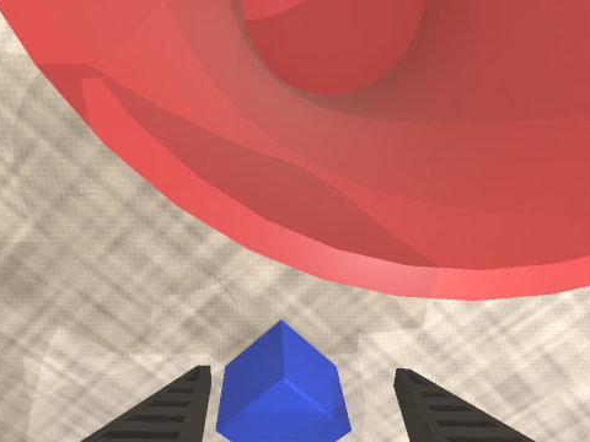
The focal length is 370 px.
the block @ [282, 393] camera range ... 0.111 metres
the point at [113, 368] depth from viewpoint ... 0.141 metres
the block @ [282, 393]–the point at [113, 368] distance ... 0.074 metres
the point at [504, 368]/the point at [422, 54] farther from lens ... the point at [504, 368]
sensor-to-point at [113, 318] distance ... 0.133 metres
farther from camera (the point at [248, 16] vs the point at [118, 238]) ... the point at [118, 238]
the point at [529, 391] range from camera ... 0.157 metres
